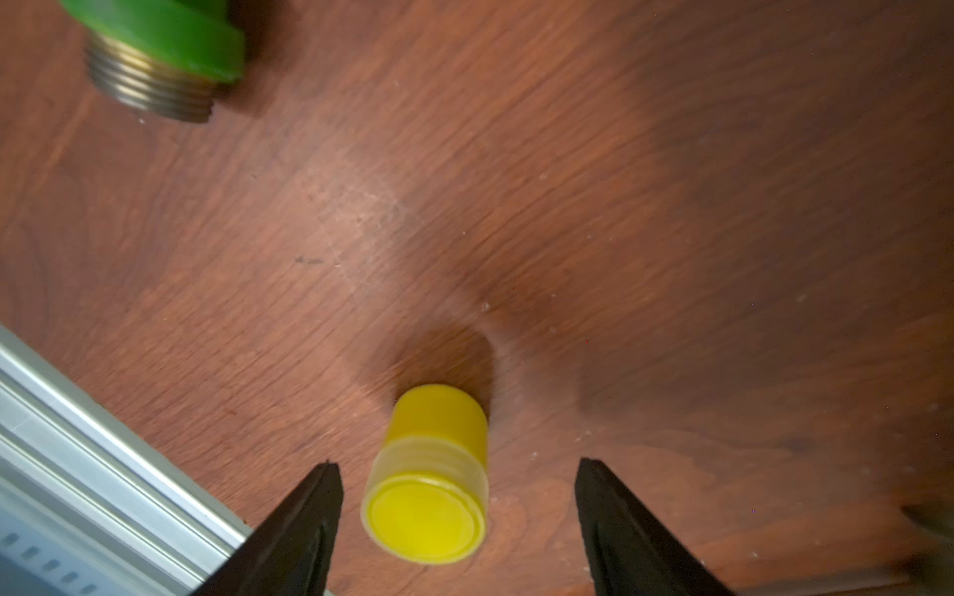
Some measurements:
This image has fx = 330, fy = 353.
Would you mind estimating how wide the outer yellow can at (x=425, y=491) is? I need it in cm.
I'd put it at 3.3 centimeters.
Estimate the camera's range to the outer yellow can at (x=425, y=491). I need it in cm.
8.7 centimeters, roughly.
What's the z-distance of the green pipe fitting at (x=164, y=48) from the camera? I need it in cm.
It's 6.0 centimeters away.
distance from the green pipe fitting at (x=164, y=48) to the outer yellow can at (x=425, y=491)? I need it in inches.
Roughly 4.1 inches in a straight line.
